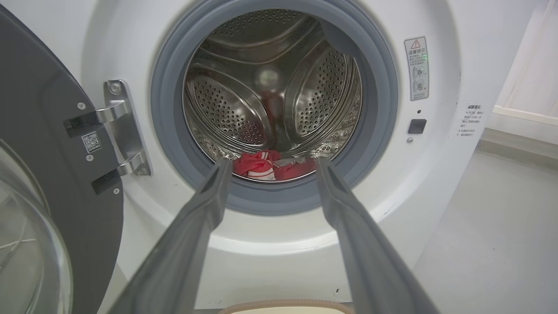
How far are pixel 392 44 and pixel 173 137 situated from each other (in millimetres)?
317

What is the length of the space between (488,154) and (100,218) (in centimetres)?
177.7

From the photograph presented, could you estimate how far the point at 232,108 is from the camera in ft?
2.292

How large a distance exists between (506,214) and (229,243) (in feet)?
3.602

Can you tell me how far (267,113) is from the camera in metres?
0.703

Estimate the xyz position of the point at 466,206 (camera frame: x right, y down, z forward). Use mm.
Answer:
(785, 227, 863)

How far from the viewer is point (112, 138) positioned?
0.936 feet

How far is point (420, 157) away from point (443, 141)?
0.040 metres

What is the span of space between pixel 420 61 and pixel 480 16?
0.245 ft

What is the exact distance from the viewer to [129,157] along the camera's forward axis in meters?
0.303

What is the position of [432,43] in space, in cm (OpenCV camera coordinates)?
(19.4, -13.5, 26.2)

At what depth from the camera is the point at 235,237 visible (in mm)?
410

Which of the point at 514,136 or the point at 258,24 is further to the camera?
the point at 514,136

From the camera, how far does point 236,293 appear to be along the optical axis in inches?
18.53

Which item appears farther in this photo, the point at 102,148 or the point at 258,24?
the point at 258,24

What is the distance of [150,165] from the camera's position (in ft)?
1.073

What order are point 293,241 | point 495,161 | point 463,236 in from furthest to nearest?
point 495,161, point 463,236, point 293,241

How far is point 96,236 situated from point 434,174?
486mm

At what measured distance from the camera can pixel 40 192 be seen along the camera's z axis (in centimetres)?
19.9

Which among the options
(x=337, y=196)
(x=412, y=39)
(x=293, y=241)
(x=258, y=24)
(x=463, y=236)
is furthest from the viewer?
(x=463, y=236)

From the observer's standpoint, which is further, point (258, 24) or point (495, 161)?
point (495, 161)

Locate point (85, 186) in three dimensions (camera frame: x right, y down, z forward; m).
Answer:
(-0.219, 0.039, 0.239)

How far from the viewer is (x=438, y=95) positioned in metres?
0.294
